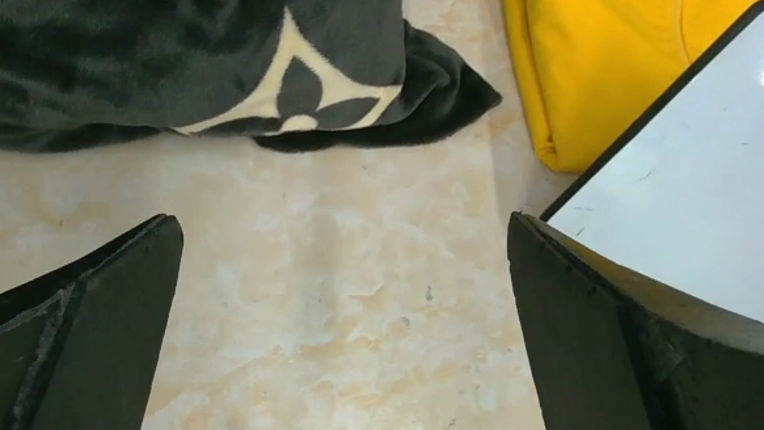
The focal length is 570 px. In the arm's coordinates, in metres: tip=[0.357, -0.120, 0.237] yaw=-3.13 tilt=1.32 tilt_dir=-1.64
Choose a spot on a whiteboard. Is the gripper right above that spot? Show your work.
Whiteboard: pixel (731, 198)
Where the gripper would land: (240, 339)
Offset right in the image ~ 0.285 m
Offset up in the image ~ 0.079 m
Image right, in the arm's axes = (cos(yaw), sin(yaw)) = (cos(-3.13), sin(-3.13)) = (-1.000, -0.012)
Image up, in the arm's axes = (-sin(yaw), cos(yaw)) = (0.012, -1.000)
Move = offset right * image right + offset up * image up = 0.285 * (-1.000, -0.012) + 0.079 * (0.012, -1.000) = (-0.284, -0.082) m
Target = tip + move = (0.357, -0.120) + (-0.284, -0.082) = (0.073, -0.202) m
Length of the move = sqrt((-0.284)**2 + (-0.082)**2) = 0.296 m
Lined up (within 0.02 m)? 0.296 >= 0.02, so no
